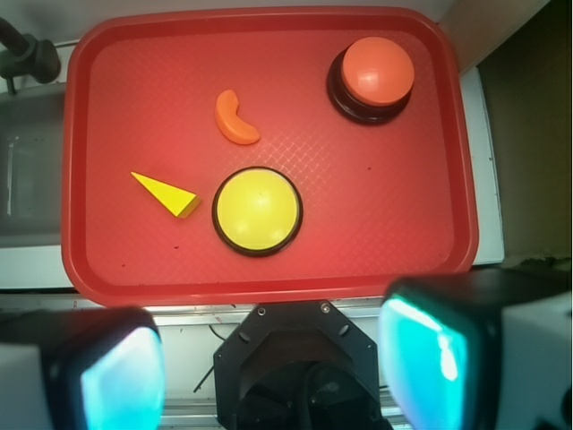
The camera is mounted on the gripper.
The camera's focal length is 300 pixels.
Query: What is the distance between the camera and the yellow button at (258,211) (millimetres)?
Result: ~259 millimetres
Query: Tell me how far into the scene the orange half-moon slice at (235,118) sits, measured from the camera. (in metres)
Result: ~0.284 metres
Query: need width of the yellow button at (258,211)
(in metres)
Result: ~0.080 metres
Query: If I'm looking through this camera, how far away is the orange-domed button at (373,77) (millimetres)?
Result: ~266 millimetres
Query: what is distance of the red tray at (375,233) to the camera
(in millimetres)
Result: ~293 millimetres
